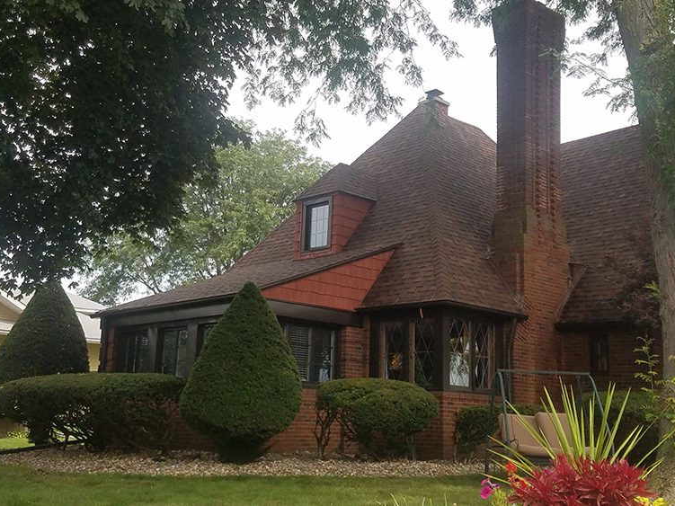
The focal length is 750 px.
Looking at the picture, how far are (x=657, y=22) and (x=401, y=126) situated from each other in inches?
445

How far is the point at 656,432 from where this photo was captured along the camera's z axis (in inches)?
445

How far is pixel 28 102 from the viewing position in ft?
32.4

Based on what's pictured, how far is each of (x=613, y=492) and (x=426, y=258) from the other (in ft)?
37.3

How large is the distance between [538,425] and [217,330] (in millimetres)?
5079

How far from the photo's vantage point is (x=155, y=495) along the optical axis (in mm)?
8741

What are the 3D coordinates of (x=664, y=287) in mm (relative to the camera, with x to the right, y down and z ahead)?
(3992, 417, 9205)

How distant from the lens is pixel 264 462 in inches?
472

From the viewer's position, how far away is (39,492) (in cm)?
899

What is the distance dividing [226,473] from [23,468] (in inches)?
134

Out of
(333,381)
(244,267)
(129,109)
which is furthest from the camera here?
(244,267)

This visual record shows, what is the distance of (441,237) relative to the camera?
614 inches

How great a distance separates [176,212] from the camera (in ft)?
37.1

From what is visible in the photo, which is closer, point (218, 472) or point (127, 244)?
point (218, 472)

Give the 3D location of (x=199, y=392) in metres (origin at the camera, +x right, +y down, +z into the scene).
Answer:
(-2.08, 2.11, 11.43)

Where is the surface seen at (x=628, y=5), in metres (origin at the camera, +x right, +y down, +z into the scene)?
(3.80, -3.23, 9.85)

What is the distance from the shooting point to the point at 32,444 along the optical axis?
1682cm

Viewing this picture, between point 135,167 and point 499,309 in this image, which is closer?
point 135,167

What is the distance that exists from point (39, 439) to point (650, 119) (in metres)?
12.1

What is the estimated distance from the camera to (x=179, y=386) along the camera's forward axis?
42.0 ft

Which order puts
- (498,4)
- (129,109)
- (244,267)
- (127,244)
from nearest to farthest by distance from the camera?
1. (129,109)
2. (498,4)
3. (244,267)
4. (127,244)

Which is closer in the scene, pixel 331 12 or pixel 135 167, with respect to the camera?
pixel 135 167

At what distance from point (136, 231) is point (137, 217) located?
0.56m
